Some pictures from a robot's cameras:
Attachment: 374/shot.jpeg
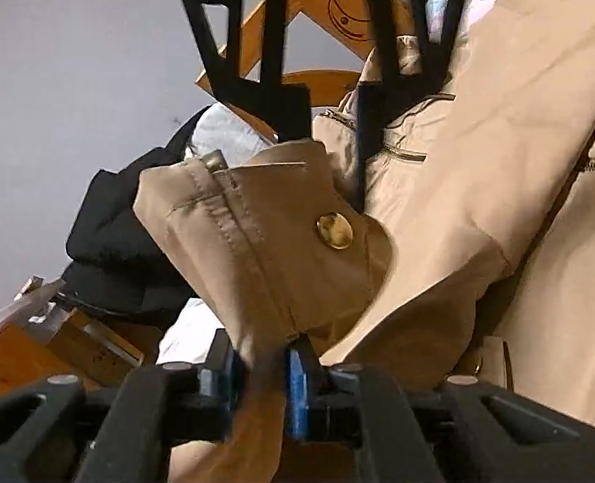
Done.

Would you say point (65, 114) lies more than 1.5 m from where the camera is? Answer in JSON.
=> {"value": true}
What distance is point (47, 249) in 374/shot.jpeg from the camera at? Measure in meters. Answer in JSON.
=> {"value_m": 2.29}
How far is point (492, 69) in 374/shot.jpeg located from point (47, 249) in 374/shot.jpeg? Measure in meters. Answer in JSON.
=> {"value_m": 2.32}
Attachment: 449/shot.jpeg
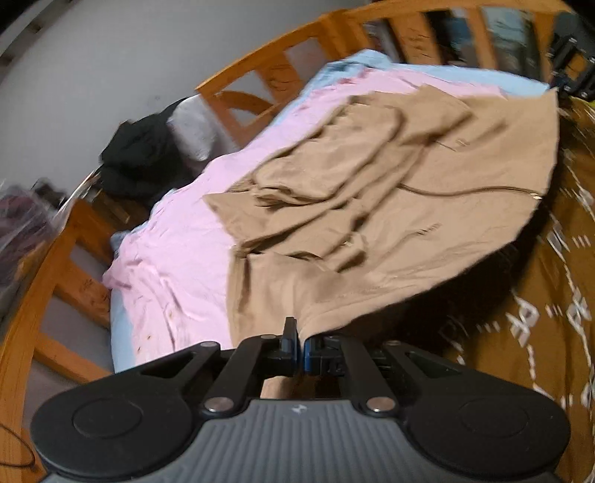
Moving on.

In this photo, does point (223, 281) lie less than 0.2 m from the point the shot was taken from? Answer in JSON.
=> {"value": false}
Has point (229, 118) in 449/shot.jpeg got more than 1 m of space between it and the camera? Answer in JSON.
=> {"value": false}
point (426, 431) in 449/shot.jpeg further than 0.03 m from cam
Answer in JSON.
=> {"value": true}
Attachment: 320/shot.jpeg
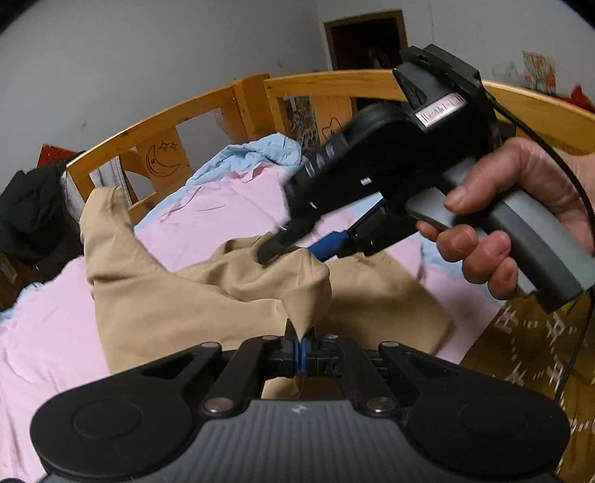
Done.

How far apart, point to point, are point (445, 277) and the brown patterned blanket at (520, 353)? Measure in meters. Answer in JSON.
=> {"value_m": 0.14}
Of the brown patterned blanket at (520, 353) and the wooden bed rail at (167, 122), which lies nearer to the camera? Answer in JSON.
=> {"value": "brown patterned blanket"}
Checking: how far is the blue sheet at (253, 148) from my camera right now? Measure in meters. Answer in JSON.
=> {"value_m": 0.68}
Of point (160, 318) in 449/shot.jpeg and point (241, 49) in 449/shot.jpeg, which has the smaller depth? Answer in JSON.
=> {"value": "point (160, 318) in 449/shot.jpeg"}
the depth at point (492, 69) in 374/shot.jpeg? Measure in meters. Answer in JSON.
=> {"value_m": 0.41}
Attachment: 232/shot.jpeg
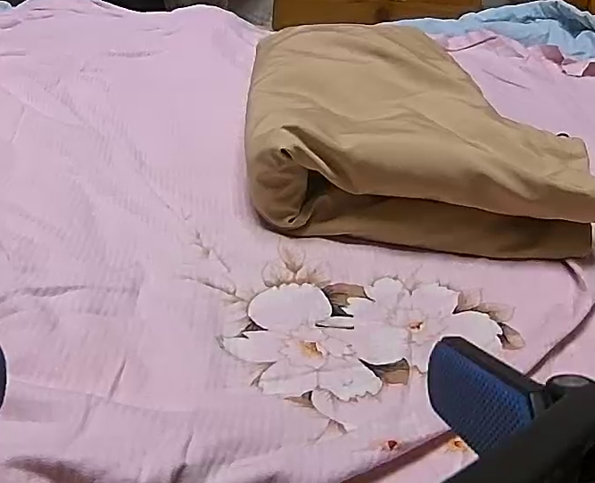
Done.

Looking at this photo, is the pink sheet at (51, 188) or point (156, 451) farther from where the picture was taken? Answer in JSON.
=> {"value": "pink sheet at (51, 188)"}
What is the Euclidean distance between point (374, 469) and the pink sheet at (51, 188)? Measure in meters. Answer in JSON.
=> {"value_m": 0.31}
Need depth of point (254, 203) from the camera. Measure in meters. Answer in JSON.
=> {"value_m": 0.47}
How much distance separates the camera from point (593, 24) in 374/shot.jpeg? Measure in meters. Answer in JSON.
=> {"value_m": 0.29}
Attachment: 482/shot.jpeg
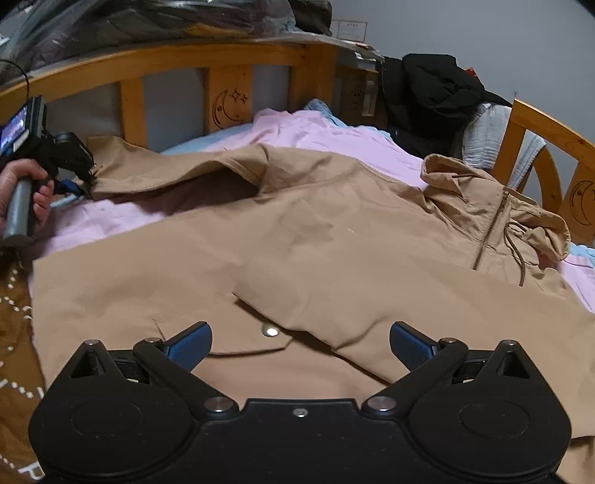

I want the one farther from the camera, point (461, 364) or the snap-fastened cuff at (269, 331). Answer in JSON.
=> {"value": "snap-fastened cuff at (269, 331)"}
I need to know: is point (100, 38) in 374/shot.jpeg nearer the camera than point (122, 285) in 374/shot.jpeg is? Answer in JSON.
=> {"value": false}
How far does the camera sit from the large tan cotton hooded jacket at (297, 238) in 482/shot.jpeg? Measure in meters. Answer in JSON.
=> {"value_m": 0.30}
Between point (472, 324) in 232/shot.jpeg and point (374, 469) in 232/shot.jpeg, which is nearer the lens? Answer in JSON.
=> {"value": "point (374, 469) in 232/shot.jpeg"}
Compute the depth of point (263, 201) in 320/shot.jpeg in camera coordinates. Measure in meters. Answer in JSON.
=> {"value_m": 0.55}
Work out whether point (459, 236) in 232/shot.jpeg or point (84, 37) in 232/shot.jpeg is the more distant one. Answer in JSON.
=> {"value": "point (84, 37) in 232/shot.jpeg"}
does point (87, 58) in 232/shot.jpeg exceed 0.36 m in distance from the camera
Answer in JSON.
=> {"value": true}
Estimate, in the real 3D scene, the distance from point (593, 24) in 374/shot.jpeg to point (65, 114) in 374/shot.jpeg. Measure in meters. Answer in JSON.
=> {"value_m": 2.32}
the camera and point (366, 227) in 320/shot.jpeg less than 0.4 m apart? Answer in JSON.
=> {"value": true}
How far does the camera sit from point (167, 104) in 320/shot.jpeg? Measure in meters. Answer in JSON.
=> {"value_m": 1.83}
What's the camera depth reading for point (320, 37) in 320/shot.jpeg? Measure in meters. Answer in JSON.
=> {"value_m": 2.28}
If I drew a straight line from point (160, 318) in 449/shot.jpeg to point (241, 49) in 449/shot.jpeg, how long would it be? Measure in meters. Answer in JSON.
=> {"value_m": 2.36}
